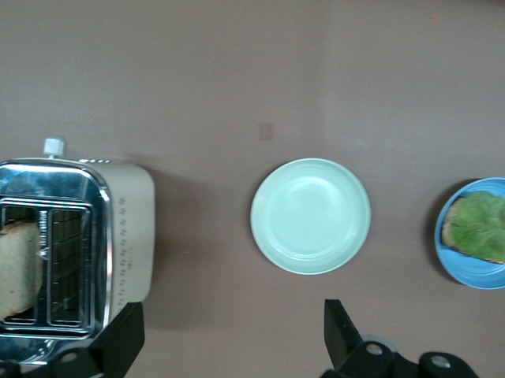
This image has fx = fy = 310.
### For the toaster to end up at the mint-green plate at 311,205, does it shift right or left?
right

### Relative to the mint-green plate at 311,205, is the toaster farther from or closer to the camera?
closer

